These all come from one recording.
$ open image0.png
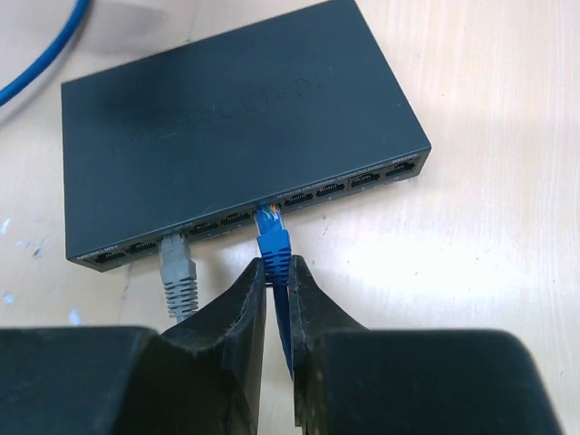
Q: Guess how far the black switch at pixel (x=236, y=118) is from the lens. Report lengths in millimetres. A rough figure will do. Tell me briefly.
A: 163mm or so.
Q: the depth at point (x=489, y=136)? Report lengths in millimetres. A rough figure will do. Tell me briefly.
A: The depth is 192mm.
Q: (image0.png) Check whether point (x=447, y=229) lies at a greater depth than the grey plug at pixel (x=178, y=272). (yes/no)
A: yes
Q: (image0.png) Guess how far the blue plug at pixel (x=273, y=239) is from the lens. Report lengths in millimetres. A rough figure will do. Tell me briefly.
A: 151mm or so.
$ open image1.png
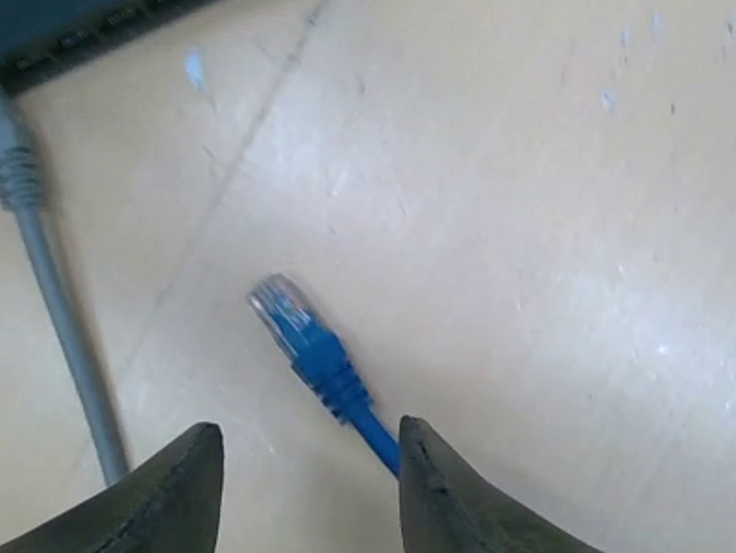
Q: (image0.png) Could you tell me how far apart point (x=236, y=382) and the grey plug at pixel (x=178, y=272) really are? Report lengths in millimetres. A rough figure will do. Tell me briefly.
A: Estimated: 97mm.
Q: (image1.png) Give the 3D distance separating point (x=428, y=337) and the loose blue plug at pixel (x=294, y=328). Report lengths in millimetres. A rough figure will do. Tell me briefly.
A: It comes to 36mm.
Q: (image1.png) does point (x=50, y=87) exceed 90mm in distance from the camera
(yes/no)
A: yes
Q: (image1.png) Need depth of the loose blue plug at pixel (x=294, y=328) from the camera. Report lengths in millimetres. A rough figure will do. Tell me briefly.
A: The depth is 193mm.
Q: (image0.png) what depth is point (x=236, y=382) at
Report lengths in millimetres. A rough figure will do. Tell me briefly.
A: 66mm from the camera.
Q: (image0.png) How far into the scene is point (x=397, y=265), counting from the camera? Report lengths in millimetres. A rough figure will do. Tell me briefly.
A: Its depth is about 181mm.
